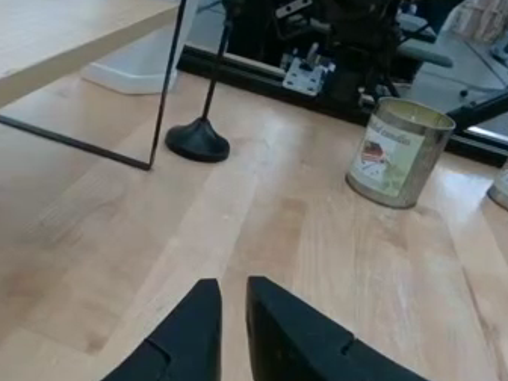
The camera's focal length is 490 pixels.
- Compared with the printed label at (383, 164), which side is the white pot at (127, 70) on in the image, left or right?
- left
- Answer up or down. In the frame, which way is the white pot at (127, 70) from the printed label?
- up
- Would you say the printed label is narrower than 9 centimetres?
- yes
